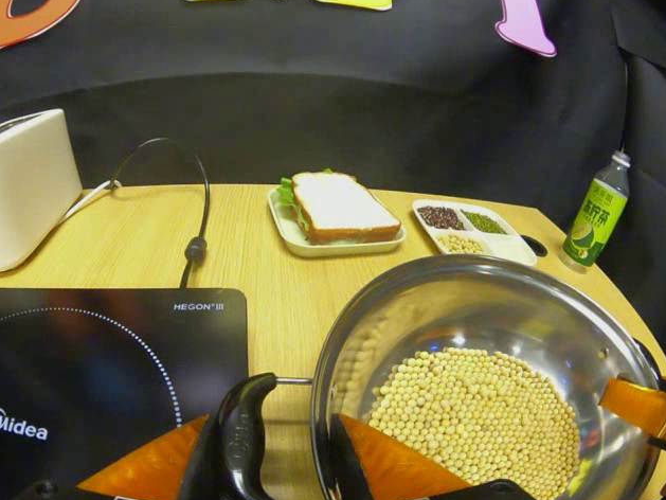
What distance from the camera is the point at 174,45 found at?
422 mm

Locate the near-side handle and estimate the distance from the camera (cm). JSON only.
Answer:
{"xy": [244, 444], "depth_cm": 10.7}

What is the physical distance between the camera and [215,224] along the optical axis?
1.288 feet

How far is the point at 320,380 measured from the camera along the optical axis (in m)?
0.14

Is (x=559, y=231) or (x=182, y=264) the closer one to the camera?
(x=182, y=264)

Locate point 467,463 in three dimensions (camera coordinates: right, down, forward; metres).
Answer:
(0.093, 0.148, 0.162)

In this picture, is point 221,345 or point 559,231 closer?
point 221,345

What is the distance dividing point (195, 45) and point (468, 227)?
533mm

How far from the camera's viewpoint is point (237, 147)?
0.56 m

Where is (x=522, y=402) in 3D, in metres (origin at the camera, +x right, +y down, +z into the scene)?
(0.152, 0.125, 0.207)

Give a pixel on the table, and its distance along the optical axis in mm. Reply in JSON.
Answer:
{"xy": [140, 233], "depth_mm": 355}

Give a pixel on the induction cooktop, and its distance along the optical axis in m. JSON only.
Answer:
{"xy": [65, 380], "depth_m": 0.133}

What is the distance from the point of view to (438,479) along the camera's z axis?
8.2cm

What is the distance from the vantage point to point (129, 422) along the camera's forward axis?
126 mm

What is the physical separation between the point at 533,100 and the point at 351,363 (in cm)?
72.4

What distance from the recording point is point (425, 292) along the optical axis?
0.740 ft

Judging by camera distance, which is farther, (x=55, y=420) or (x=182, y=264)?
(x=182, y=264)

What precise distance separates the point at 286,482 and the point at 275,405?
0.198ft

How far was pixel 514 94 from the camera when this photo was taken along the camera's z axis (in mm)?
554

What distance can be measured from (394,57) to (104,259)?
58.0 centimetres
